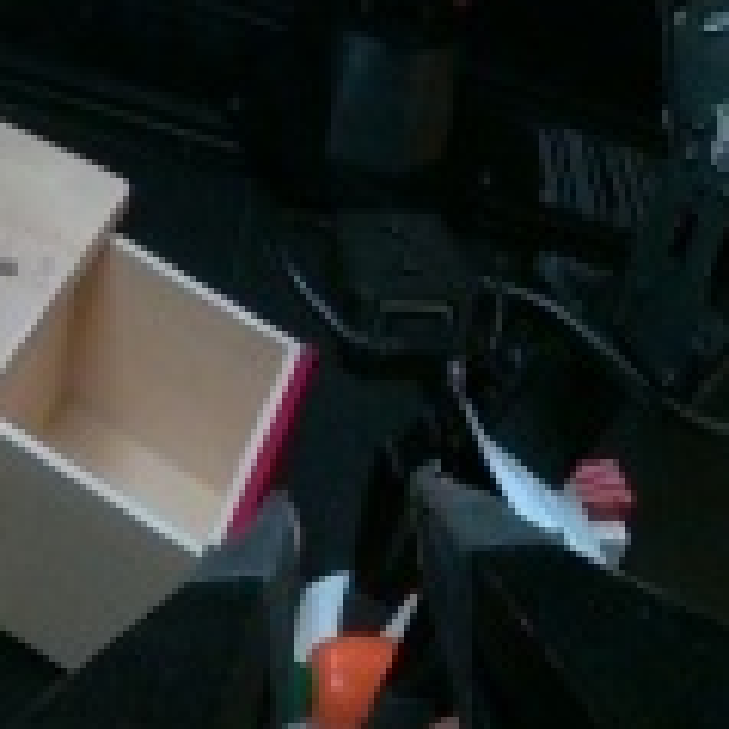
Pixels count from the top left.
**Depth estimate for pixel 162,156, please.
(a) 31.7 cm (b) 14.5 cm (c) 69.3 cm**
(c) 69.3 cm

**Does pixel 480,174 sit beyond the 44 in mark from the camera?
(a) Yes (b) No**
(b) No

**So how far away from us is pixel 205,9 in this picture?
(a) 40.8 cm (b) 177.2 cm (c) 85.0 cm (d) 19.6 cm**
(c) 85.0 cm

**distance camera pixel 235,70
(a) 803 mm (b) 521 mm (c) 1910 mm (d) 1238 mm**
(a) 803 mm

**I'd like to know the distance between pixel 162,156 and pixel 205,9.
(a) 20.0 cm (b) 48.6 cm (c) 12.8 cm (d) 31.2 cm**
(a) 20.0 cm

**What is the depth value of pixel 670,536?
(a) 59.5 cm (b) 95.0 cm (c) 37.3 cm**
(a) 59.5 cm

